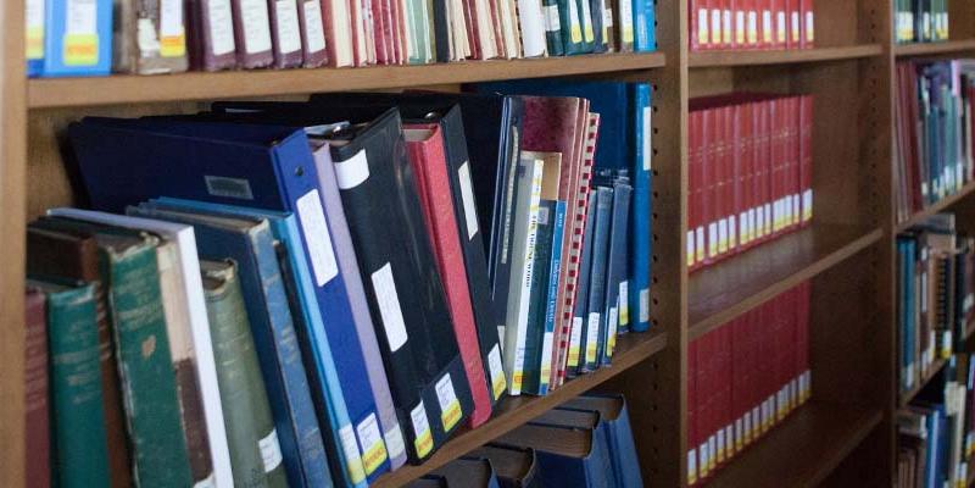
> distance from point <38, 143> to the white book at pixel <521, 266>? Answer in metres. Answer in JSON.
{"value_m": 0.51}
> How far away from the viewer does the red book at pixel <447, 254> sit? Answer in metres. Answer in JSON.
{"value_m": 1.63}
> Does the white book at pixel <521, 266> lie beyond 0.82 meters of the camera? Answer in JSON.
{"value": true}
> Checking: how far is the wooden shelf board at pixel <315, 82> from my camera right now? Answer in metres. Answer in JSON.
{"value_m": 1.48}
